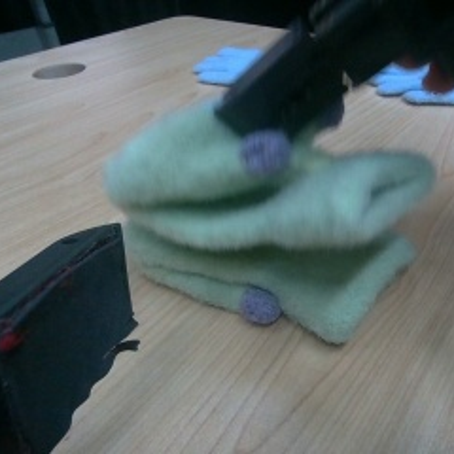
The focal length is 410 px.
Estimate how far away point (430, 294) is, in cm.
17.0
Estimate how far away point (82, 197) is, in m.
0.228
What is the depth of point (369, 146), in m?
0.272
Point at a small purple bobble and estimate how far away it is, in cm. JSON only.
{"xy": [261, 311], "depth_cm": 15.1}
